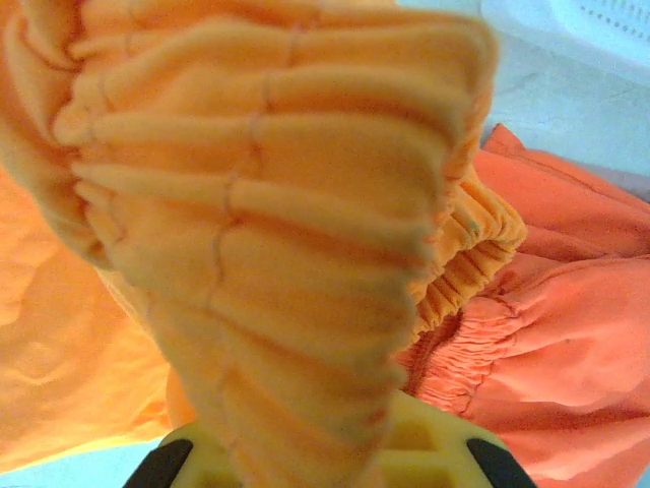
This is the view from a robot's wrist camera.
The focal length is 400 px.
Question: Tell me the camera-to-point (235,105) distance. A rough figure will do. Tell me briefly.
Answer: 0.07 meters from the camera.

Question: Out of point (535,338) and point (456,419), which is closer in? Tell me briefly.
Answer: Point (456,419) is closer to the camera.

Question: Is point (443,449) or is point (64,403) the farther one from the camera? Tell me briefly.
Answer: Point (64,403) is deeper.

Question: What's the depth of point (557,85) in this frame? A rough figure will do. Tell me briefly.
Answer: 0.32 meters.

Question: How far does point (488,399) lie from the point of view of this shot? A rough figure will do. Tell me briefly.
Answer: 0.28 meters.

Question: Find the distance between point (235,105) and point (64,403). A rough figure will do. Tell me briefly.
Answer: I'd say 0.26 meters.

